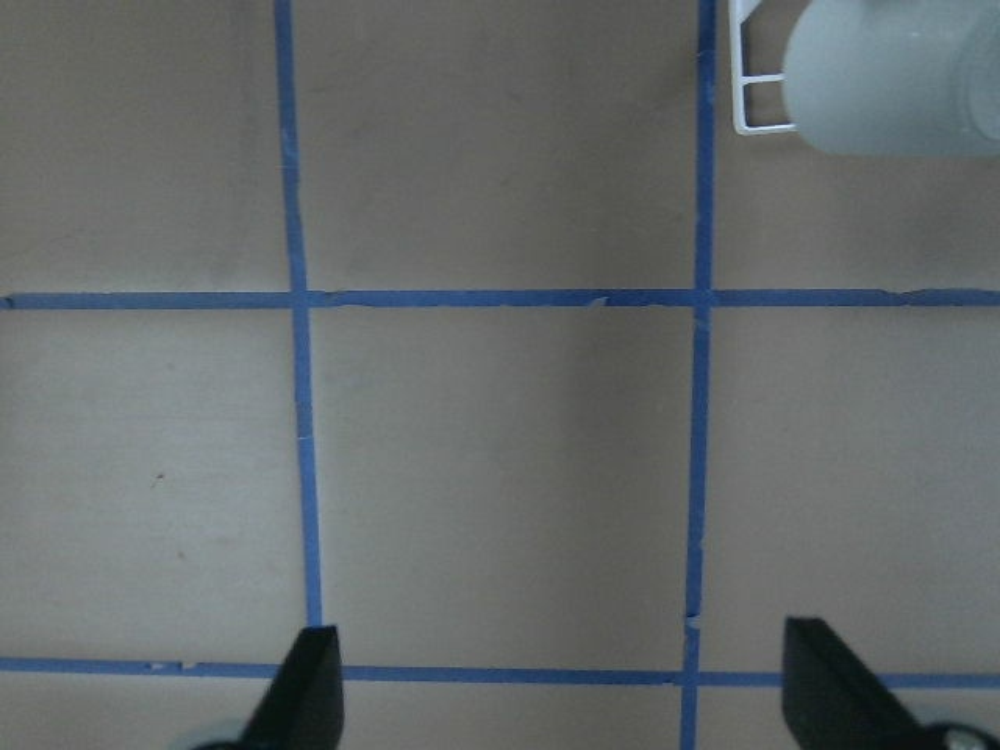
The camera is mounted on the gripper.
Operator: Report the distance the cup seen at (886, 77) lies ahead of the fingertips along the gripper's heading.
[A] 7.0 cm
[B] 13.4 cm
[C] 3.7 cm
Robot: [B]
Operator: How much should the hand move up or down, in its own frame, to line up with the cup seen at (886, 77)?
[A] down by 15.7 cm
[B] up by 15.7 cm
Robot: [B]
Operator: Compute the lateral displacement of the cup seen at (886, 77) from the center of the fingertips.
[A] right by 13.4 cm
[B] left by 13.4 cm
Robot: [A]
